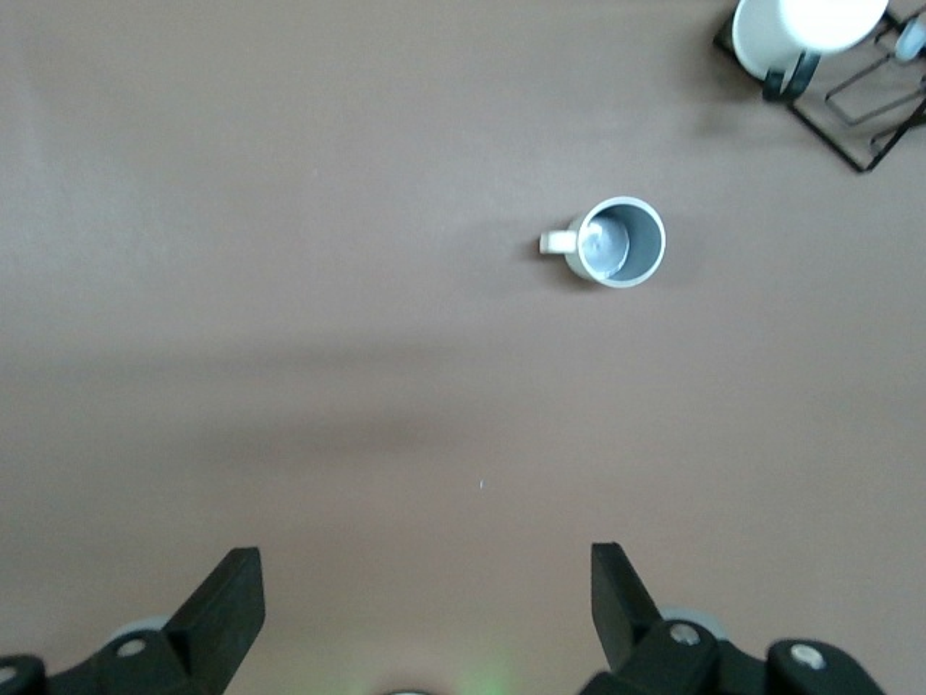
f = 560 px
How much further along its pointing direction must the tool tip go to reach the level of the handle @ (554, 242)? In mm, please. 401
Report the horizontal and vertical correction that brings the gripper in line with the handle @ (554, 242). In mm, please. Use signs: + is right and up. 101, 119
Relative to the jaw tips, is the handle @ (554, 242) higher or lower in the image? higher
